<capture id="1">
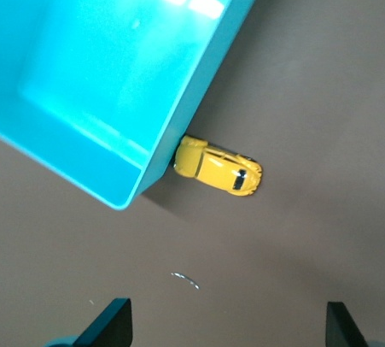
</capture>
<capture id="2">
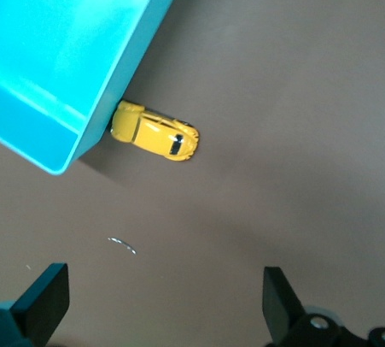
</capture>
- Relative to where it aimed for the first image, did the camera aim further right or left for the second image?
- Right
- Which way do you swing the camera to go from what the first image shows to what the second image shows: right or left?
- Right
